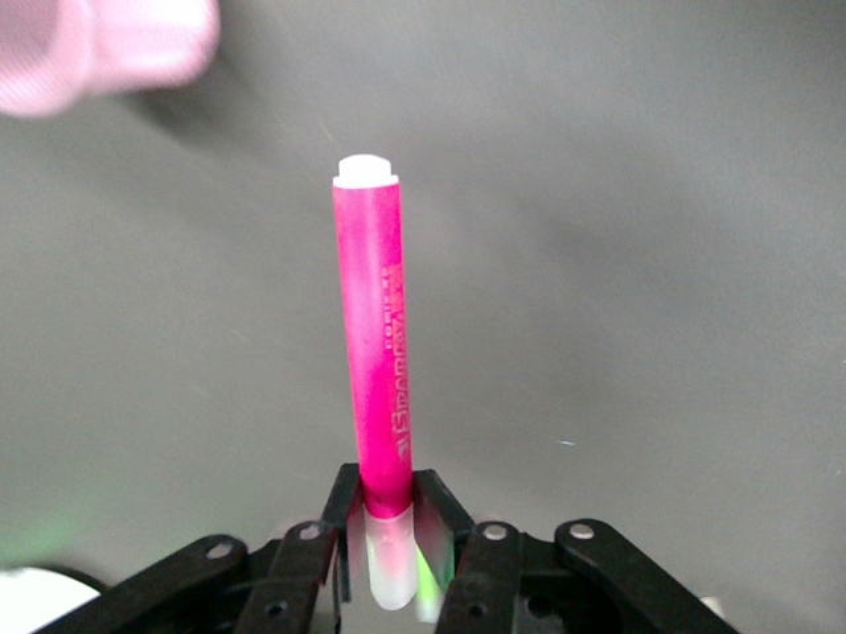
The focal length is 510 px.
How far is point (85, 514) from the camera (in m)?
0.51
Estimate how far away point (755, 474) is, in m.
0.35
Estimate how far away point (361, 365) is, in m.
0.12
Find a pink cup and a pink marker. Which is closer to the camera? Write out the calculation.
Pink cup: pixel (94, 53), depth ≈ 24.5 cm
Pink marker: pixel (374, 358), depth ≈ 12.2 cm
Compare the depths: 12.2 < 24.5
Closer: pink marker
